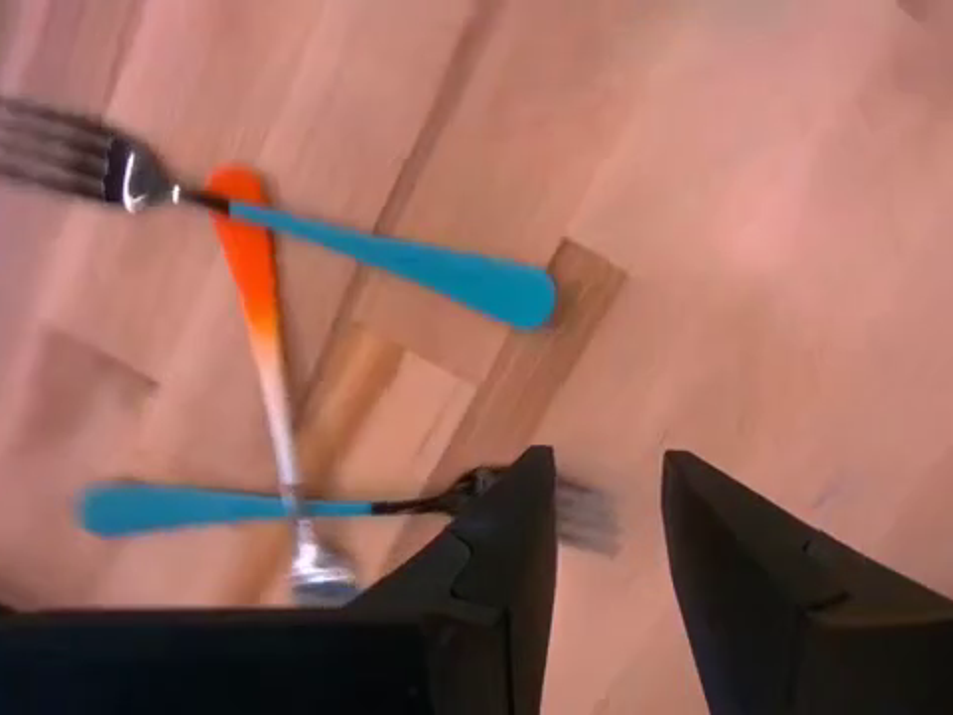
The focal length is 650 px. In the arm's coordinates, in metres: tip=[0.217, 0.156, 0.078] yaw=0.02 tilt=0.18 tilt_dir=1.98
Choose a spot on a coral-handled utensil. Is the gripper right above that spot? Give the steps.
Coral-handled utensil: pixel (259, 320)
Where the gripper would land: (606, 376)
Error right in the image ≈ -0.105 m
Error up in the image ≈ 0.017 m
Image right, in the arm's axes = (cos(yaw), sin(yaw)) = (cos(0.02), sin(0.02)) = (1.000, 0.020)
Image up, in the arm's axes = (-sin(yaw), cos(yaw)) = (-0.020, 1.000)
Move = error right · image right + error up · image up = -0.105 · (1.000, 0.020) + 0.017 · (-0.020, 1.000) = (-0.105, 0.015) m
Target = tip + move = (0.217, 0.156) + (-0.105, 0.015) = (0.112, 0.171) m
Length of the move = √((-0.105)² + 0.015²) = 0.106 m
Lined up (within 0.02 m)? 0.106 ≥ 0.02, so no
